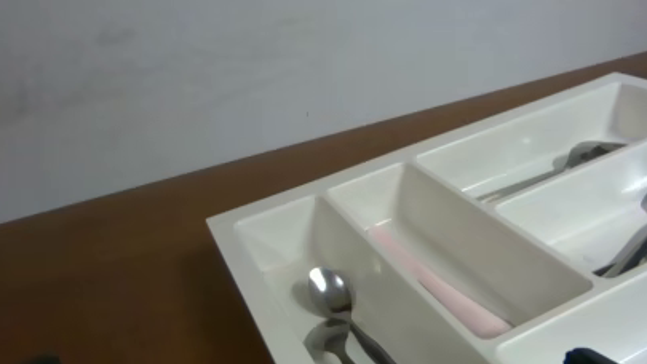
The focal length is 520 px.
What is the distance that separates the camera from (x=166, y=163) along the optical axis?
0.602 meters

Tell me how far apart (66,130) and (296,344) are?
411 millimetres

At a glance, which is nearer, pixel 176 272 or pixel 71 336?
pixel 71 336

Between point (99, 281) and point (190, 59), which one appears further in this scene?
point (190, 59)

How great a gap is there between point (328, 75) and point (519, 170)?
24.7 centimetres

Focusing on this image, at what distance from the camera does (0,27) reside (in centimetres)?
50.7

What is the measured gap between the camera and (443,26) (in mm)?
626

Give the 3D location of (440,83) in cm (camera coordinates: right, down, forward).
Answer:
(14.6, -12.3, 65.4)

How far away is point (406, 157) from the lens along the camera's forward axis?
443 millimetres

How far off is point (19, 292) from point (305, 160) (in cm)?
30.9

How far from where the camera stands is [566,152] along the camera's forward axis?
499 mm

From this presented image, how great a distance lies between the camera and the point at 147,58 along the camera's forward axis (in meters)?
0.553

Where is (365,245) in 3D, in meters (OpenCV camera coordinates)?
(0.028, 0.043, 0.354)

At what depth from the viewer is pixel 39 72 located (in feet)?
1.743

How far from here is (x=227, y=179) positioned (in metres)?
0.578

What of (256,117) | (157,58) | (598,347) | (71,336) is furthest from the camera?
(256,117)

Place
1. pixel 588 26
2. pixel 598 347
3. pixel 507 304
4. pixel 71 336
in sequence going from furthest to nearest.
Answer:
pixel 588 26, pixel 71 336, pixel 507 304, pixel 598 347

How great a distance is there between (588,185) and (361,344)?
209mm

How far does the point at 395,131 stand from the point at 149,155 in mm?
287

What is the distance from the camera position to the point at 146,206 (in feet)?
1.826

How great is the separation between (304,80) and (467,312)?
356 millimetres

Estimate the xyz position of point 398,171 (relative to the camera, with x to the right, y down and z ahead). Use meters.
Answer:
(0.063, -0.009, 0.437)
